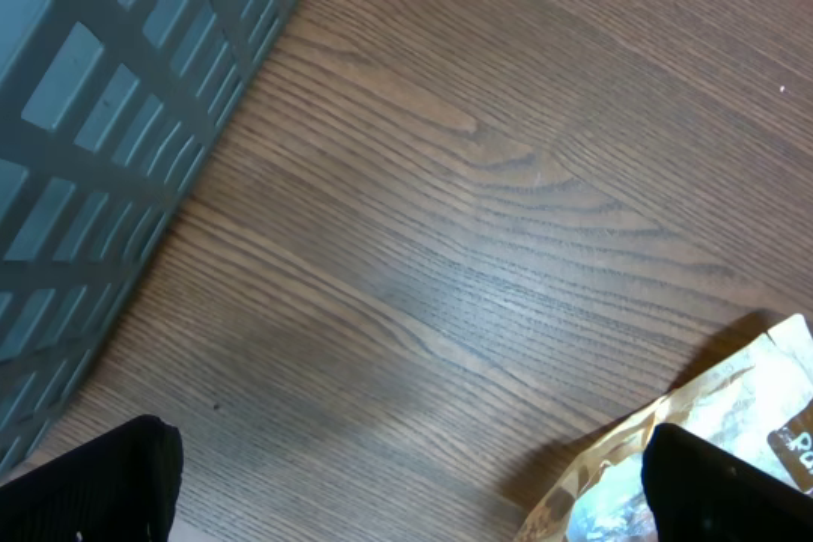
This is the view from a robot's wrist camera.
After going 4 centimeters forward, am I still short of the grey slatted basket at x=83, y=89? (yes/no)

yes

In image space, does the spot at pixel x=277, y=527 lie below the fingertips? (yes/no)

yes

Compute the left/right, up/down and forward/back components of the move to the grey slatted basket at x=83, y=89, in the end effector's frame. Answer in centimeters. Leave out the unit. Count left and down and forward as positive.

8.7, -5.9, 6.8

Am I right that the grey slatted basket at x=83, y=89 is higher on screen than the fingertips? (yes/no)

yes

